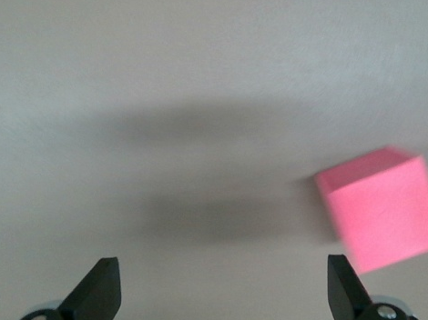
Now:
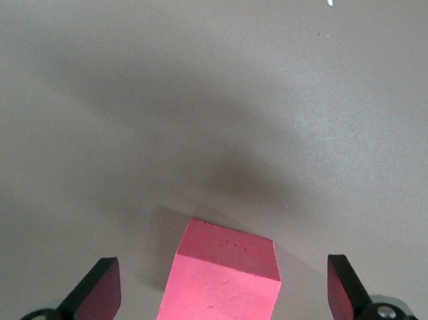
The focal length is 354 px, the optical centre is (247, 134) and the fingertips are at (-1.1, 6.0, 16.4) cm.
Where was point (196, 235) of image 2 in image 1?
[331, 176]
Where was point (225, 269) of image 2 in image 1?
[372, 178]
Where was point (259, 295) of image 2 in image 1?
[411, 178]
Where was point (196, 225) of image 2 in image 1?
[325, 172]
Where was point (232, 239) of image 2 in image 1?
[358, 163]
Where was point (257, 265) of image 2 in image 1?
[391, 161]
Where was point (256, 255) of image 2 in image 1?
[384, 159]
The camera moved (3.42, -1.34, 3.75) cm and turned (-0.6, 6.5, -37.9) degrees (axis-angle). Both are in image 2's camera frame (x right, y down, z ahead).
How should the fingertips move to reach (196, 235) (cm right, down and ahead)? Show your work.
Match in image 1: (331, 176)
Lens distortion: small
Without the rotation = (331, 176) rotated by (0.6, -6.5, 37.9) degrees = (251, 201)
Disparity in x = 251 - 196 = 55 px
Pixels from centre = 251 - 247 = 4 px
Depth = (focal length * move right - pixels from centre * move ahead) / disparity = (354 * 3.42 - 4 * 3.75) / 55 = (1210.68 - 15) / 55 = 1195.68 / 55 = 21.7 cm
Right of the camera = (x - centre x) * depth / focal length = (196 - 247) * 21.7 / 354 = -3.1 cm
Down from the camera = (y - centre y) * depth / focal length = (235 - 134) * 21.7 / 354 = 6.2 cm
Offset = (right, down, depth) - fingertips = (-3.1, 6.2, 21.7) - (-1.1, 6.0, 16.4) = (-2.0, 0.2, 5.3) cm
Is that point where the fingertips would close? no
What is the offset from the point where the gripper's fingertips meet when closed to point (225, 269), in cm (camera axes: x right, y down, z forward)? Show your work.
Match in image 1: (372, 178)
Lens distortion: small
Without the rotation = (372, 178) rotated by (0.6, -6.5, 37.9) degrees = (281, 226)
Disparity in x = 281 - 225 = 56 px
Pixels from centre = 281 - 247 = 34 px
Depth = (focal length * move right - pixels from centre * move ahead) / disparity = (354 * 3.42 - 34 * 3.75) / 56 = (1210.68 - 127.5) / 56 = 1083.18 / 56 = 19.3 cm
Right of the camera = (x - centre x) * depth / focal length = (225 - 247) * 19.3 / 354 = -1.2 cm
Down from the camera = (y - centre y) * depth / focal length = (269 - 134) * 19.3 / 354 = 7.4 cm
Offset = (right, down, depth) - fingertips = (-1.2, 7.4, 19.3) - (-1.1, 6.0, 16.4) = (-0.1, 1.4, 2.9) cm
Is that point where the fingertips would close? no
